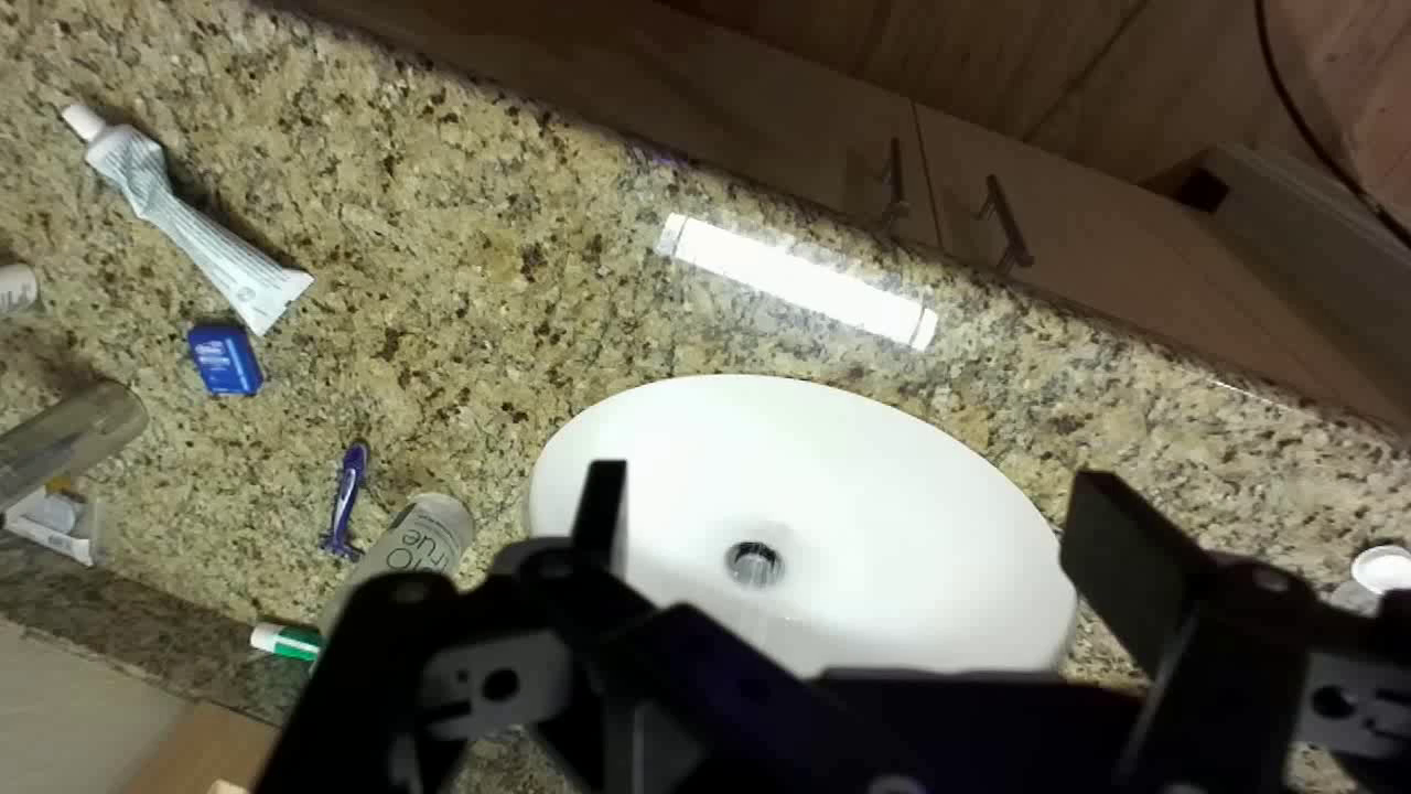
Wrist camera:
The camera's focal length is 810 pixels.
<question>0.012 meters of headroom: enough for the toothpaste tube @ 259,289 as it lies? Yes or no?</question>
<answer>no</answer>
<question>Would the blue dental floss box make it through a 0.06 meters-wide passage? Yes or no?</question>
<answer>yes</answer>
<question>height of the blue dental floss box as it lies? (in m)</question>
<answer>roughly 0.018 meters</answer>
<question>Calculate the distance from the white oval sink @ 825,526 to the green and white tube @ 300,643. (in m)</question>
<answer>roughly 0.482 meters</answer>
